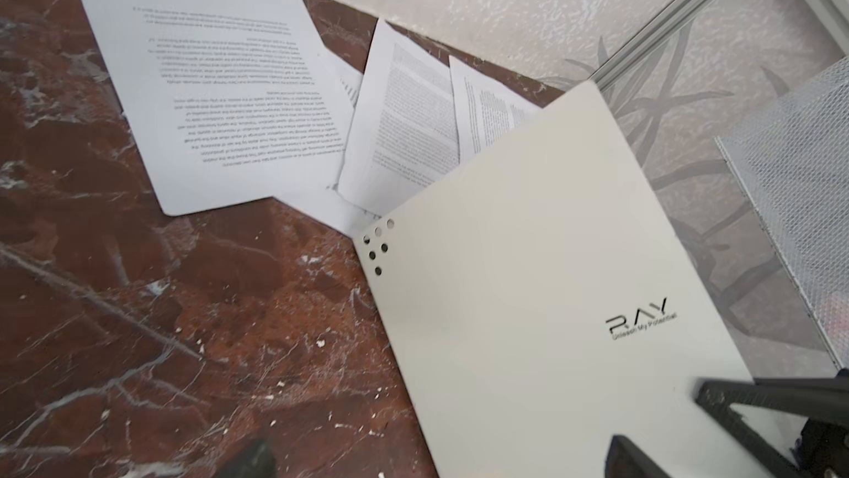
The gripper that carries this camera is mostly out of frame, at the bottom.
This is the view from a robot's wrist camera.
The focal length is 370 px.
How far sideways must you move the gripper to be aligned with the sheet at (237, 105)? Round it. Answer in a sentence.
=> I'd say 19 cm to the left.
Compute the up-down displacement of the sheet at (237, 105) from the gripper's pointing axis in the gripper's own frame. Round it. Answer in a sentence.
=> It's 4 cm up.
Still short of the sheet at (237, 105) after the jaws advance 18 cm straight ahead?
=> yes
